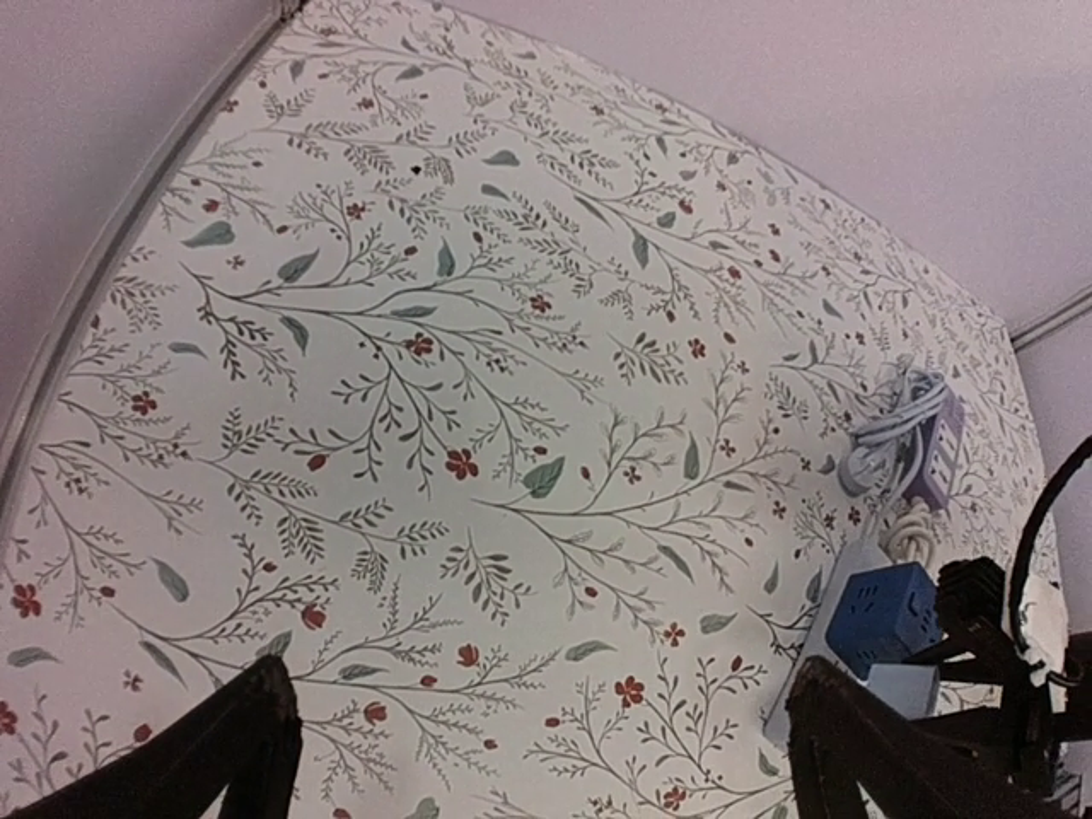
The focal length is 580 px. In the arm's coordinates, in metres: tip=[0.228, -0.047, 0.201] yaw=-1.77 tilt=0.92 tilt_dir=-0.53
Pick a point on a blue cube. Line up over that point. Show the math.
Blue cube: pixel (884, 615)
Where the gripper would land: (385, 659)
Error right in the picture ~ 0.286 m
Error up in the picture ~ 0.012 m
Picture right, in the arm's axes = (cos(yaw), sin(yaw)) = (cos(-1.77), sin(-1.77)) = (-0.198, -0.980)
Picture up, in the arm's axes = (-sin(yaw), cos(yaw)) = (0.980, -0.198)
Move = error right * picture right + error up * picture up = 0.286 * (-0.198, -0.980) + 0.012 * (0.980, -0.198) = (-0.045, -0.283) m
New position = tip + move = (0.228, -0.047) + (-0.045, -0.283) = (0.183, -0.330) m
Length of the move = sqrt((-0.045)**2 + (-0.283)**2) = 0.287 m
Already lined up (within 0.02 m)? 0.287 >= 0.02, so no
